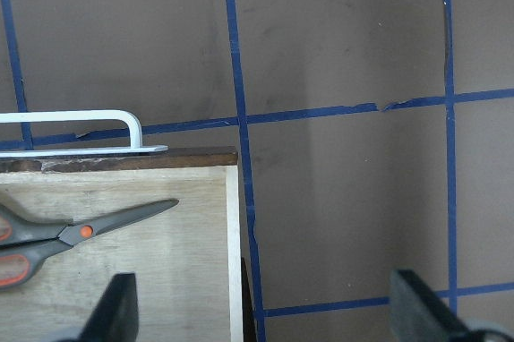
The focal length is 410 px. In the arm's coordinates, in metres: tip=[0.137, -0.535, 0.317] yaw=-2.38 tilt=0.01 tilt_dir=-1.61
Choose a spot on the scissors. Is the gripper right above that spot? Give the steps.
Scissors: pixel (17, 245)
Going straight down, the gripper lands at: (237, 154)
Gap right in the image ~ -0.190 m
Gap up in the image ~ -0.053 m
Image right, in the arm's axes = (cos(yaw), sin(yaw)) = (cos(-2.38), sin(-2.38)) = (-0.724, -0.690)
Image up, in the arm's axes = (-sin(yaw), cos(yaw)) = (0.690, -0.724)
Move = gap right * image right + gap up * image up = -0.190 * (-0.724, -0.690) + (-0.053) * (0.690, -0.724) = (0.101, 0.169) m
Goal = tip + move = (0.137, -0.535) + (0.101, 0.169) = (0.238, -0.366) m
Length of the move = sqrt(0.101**2 + 0.169**2) = 0.197 m
Lined up (within 0.02 m)? 0.197 >= 0.02, so no
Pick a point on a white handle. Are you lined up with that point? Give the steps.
White handle: pixel (105, 114)
Going straight down, the gripper lands at: (237, 154)
Gap right in the image ~ -0.107 m
Gap up in the image ~ 0.057 m
Image right, in the arm's axes = (cos(yaw), sin(yaw)) = (cos(-2.38), sin(-2.38)) = (-0.724, -0.690)
Image up, in the arm's axes = (-sin(yaw), cos(yaw)) = (0.690, -0.724)
Move = gap right * image right + gap up * image up = -0.107 * (-0.724, -0.690) + 0.057 * (0.690, -0.724) = (0.117, 0.033) m
Goal = tip + move = (0.137, -0.535) + (0.117, 0.033) = (0.254, -0.502) m
Length of the move = sqrt(0.117**2 + 0.033**2) = 0.122 m
Lined up (within 0.02 m)? 0.122 >= 0.02, so no
